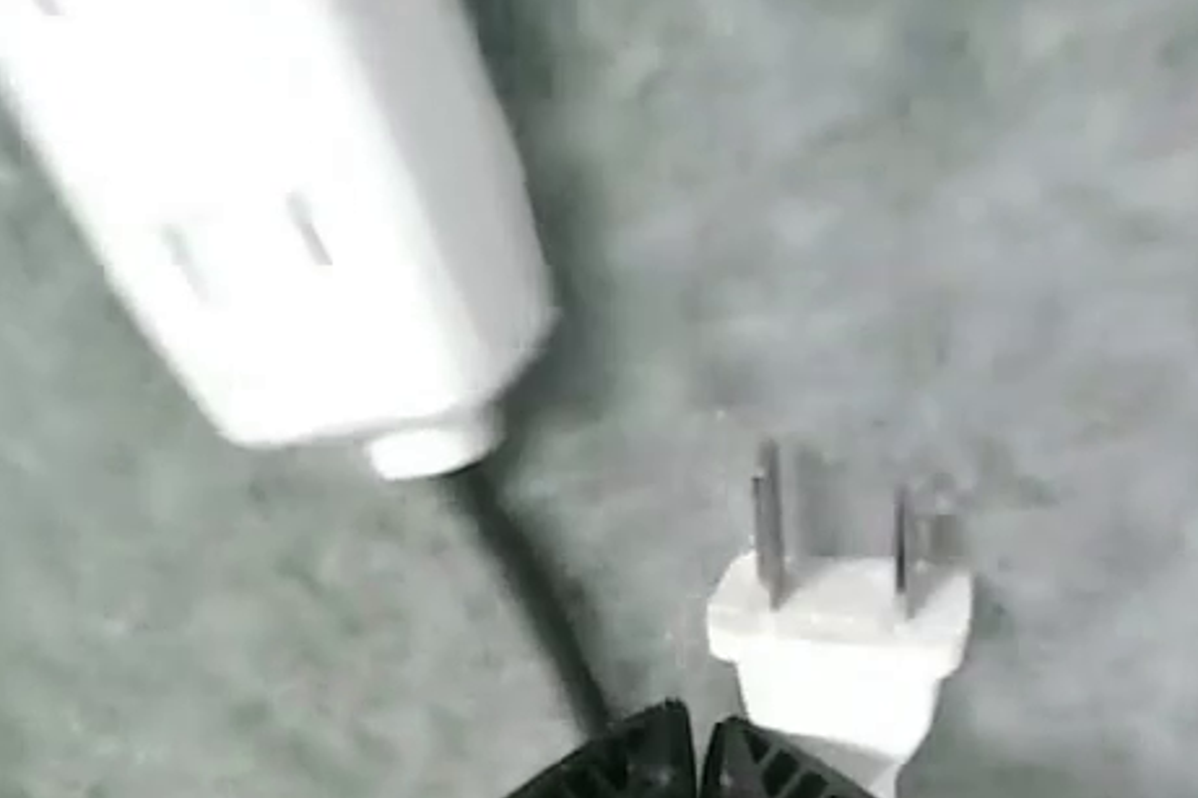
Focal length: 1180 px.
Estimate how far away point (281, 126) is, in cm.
8.7
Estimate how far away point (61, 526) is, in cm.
14.2
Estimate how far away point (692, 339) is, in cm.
11.2
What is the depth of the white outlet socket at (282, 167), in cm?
9.6
